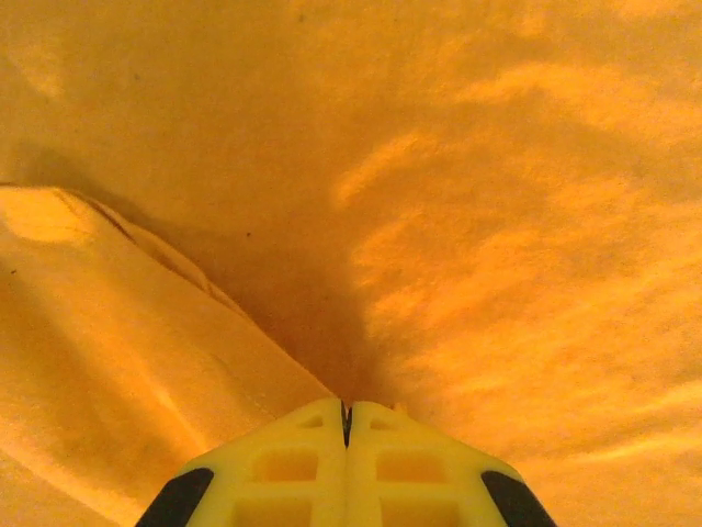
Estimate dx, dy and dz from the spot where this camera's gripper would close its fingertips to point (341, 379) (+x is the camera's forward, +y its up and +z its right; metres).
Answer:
(0.047, -0.002, -0.001)

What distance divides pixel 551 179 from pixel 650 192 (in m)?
0.033

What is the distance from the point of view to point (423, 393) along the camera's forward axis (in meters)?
0.142

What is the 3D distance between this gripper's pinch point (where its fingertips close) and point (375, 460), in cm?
2.5

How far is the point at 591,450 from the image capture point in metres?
0.148

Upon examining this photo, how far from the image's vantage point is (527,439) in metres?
0.146

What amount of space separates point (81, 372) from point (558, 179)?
0.522 ft

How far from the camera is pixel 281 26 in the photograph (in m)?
0.122

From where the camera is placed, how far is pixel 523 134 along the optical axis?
5.07 inches

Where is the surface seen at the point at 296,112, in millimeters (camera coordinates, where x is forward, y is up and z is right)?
(126, 45, -14)

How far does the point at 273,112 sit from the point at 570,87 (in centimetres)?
8.8

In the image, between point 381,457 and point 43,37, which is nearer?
point 381,457

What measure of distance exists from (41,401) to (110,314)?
0.104 ft

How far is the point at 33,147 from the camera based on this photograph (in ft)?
0.411

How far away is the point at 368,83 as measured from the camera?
12.5 centimetres

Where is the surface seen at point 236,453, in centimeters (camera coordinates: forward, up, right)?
(6.9, -3.0, -1.7)

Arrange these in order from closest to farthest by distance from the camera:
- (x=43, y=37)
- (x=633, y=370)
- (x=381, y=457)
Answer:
(x=381, y=457)
(x=43, y=37)
(x=633, y=370)

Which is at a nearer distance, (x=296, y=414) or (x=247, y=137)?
(x=296, y=414)

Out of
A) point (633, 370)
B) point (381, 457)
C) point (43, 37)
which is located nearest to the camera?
point (381, 457)

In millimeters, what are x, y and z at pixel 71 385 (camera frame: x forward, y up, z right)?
(131, -36, -84)

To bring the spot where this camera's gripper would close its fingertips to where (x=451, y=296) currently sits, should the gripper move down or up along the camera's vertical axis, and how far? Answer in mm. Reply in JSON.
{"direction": "up", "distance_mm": 25}

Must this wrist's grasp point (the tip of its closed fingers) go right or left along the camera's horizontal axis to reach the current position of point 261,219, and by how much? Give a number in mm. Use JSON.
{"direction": "left", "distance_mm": 26}

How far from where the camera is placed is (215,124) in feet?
0.413

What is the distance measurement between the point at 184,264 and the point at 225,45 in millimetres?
64

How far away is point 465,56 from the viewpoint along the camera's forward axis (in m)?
0.124

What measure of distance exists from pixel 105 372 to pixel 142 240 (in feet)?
0.144
